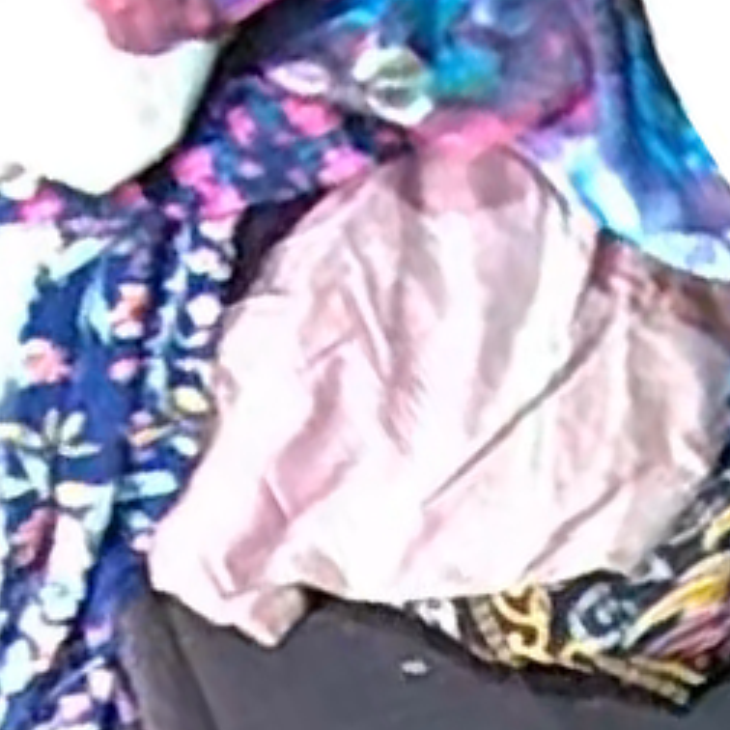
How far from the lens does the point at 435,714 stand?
51.9 cm

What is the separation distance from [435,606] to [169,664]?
0.08 meters

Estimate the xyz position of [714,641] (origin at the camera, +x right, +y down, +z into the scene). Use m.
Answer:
(0.095, 0.075, 0.502)

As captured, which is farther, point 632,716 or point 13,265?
point 13,265

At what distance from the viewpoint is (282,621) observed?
55.4cm

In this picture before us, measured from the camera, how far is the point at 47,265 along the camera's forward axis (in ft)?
1.84

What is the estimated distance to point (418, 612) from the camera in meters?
0.54

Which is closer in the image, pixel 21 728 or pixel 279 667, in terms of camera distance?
pixel 279 667

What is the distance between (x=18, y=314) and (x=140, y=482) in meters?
0.06

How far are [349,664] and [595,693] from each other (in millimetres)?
74

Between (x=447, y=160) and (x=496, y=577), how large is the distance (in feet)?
0.40

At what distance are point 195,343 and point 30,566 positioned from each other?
0.285 feet

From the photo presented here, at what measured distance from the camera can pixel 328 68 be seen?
1.825ft

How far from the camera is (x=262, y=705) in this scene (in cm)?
53.9

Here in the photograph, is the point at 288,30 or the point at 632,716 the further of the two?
the point at 288,30

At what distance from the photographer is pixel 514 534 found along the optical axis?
0.53m

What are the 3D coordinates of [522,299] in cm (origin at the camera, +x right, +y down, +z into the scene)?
(4.7, -1.9, 54.3)

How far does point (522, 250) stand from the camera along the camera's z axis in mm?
548

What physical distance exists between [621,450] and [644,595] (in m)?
0.05

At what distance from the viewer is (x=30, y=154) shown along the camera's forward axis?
55.4 centimetres

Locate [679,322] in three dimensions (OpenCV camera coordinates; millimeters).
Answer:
(93, -12, 539)
